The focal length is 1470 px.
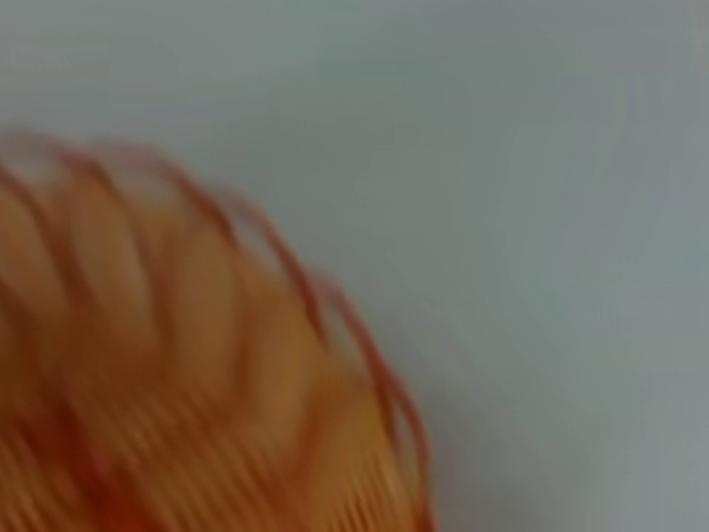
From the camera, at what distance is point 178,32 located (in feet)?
1.45

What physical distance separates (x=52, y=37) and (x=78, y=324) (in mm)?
106

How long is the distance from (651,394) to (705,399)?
1.3 cm

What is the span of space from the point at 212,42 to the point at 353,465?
153 mm

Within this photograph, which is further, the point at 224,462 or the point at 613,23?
the point at 613,23

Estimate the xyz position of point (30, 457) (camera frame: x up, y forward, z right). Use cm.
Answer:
(-4.8, 36.5, -8.2)

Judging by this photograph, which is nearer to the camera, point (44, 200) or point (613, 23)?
point (44, 200)

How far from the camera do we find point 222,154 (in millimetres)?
420

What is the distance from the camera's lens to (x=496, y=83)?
427mm

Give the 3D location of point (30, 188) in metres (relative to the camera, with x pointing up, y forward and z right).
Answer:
(0.020, 0.377, -0.084)

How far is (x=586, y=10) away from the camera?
438 millimetres

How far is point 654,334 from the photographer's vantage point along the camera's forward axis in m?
0.39

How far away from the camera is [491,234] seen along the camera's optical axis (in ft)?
1.33

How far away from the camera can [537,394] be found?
38.1 cm

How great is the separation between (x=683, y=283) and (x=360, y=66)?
0.11 meters

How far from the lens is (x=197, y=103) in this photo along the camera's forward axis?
429mm

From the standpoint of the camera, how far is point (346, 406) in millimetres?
346

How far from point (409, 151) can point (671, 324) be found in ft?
0.29

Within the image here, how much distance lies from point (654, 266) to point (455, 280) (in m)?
0.05

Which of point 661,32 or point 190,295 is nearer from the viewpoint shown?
point 190,295

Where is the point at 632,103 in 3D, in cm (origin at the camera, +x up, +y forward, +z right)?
(4.5, 42.2, 7.8)
